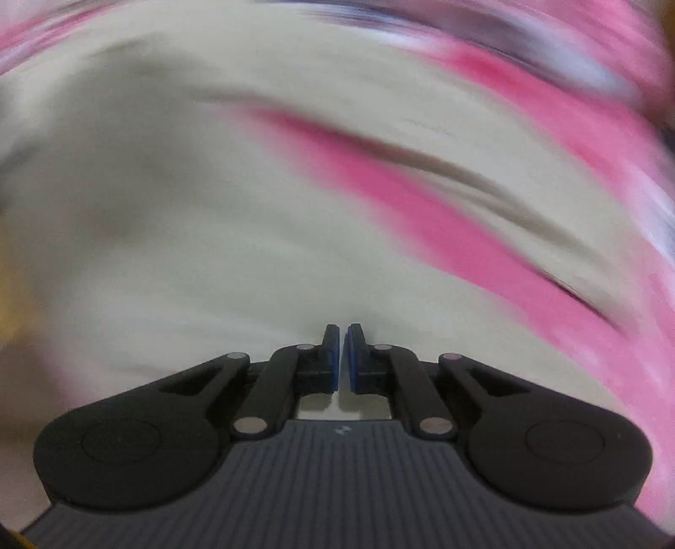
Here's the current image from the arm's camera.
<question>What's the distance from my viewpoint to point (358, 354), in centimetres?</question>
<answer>Approx. 10.4 cm.</answer>
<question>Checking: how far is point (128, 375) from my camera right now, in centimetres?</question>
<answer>Approx. 14.8 cm.</answer>
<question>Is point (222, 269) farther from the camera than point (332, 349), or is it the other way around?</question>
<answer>Point (222, 269).</answer>
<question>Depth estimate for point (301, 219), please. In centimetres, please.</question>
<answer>Approx. 20.4 cm.</answer>
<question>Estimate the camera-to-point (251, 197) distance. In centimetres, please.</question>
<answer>Approx. 20.8 cm.</answer>
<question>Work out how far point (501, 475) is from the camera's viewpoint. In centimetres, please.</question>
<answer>Approx. 4.2 cm.</answer>
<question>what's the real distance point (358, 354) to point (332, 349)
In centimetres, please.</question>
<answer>Approx. 0.9 cm.</answer>
